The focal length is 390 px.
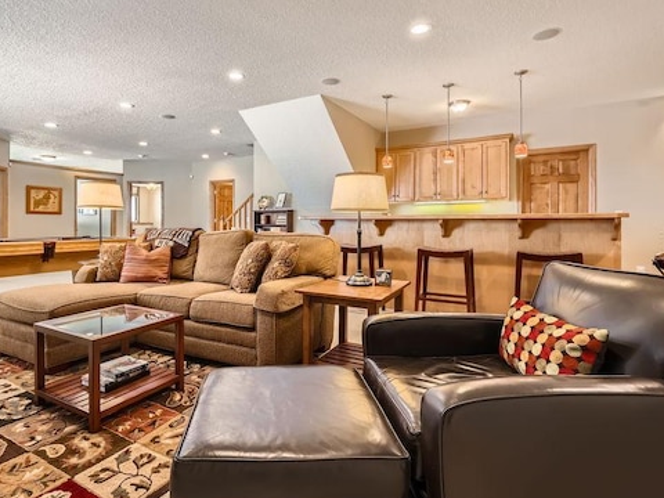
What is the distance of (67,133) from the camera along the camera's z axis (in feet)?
20.1

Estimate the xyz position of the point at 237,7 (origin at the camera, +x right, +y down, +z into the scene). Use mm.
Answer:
(-678, -1714, 2673)

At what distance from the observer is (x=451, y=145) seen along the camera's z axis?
5.98m

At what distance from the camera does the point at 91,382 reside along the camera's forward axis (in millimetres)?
1703

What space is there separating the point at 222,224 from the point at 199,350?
571 cm

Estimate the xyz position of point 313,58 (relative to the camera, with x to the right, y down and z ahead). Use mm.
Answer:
(-184, -1761, 3559)

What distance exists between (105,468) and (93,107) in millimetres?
4806

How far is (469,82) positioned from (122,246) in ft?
12.9

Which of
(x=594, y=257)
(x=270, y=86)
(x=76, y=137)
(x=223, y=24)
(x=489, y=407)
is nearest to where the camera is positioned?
(x=489, y=407)

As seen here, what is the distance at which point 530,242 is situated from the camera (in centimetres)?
375

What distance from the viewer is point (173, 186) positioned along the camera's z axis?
8.96 metres

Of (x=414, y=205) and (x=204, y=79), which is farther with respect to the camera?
(x=414, y=205)

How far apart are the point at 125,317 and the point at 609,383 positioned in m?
2.21

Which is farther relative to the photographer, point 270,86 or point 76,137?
point 76,137

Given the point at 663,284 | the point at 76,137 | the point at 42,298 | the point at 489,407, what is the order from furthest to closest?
1. the point at 76,137
2. the point at 42,298
3. the point at 663,284
4. the point at 489,407

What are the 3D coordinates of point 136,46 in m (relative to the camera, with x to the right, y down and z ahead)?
(-1.69, -1.75, 3.18)

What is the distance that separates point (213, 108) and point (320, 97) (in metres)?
1.48

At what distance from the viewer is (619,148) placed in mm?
5299

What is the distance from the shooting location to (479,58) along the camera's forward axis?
3.72 meters

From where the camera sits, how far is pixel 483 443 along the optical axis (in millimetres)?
960

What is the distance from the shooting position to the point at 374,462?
3.26 ft

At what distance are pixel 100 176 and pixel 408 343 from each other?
1056 cm

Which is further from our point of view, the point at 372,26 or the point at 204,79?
the point at 204,79
